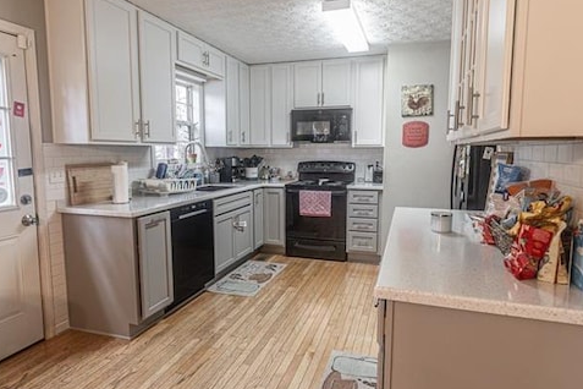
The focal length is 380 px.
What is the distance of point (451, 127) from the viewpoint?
2.27 meters

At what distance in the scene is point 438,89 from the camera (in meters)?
3.91

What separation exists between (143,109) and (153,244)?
1105mm

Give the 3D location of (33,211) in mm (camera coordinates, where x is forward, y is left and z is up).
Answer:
(2541, 1725, -111)

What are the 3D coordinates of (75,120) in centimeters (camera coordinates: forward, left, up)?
(258, 147, 50)

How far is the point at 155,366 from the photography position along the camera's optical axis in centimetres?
234

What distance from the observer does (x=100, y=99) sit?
2.64 m

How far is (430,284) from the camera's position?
122 cm

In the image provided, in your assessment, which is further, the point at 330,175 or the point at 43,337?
the point at 330,175

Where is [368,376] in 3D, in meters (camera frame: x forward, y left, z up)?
(2.22, -0.45, -1.07)

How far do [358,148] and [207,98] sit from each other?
6.44 ft

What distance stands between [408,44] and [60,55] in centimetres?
316

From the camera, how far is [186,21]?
3.27 metres

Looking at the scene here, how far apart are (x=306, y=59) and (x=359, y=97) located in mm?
813

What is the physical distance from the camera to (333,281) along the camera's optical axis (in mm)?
3788

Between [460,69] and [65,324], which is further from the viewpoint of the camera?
[65,324]

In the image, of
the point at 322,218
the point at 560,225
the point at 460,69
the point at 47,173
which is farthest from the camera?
the point at 322,218

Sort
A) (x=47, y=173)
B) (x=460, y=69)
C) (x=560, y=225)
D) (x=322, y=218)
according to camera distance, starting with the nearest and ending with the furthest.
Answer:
1. (x=560, y=225)
2. (x=460, y=69)
3. (x=47, y=173)
4. (x=322, y=218)

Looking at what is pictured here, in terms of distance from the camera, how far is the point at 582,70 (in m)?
0.97

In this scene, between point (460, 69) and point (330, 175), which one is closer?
point (460, 69)

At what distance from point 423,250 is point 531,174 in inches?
29.4

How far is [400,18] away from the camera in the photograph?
317 cm

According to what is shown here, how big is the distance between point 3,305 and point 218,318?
139cm
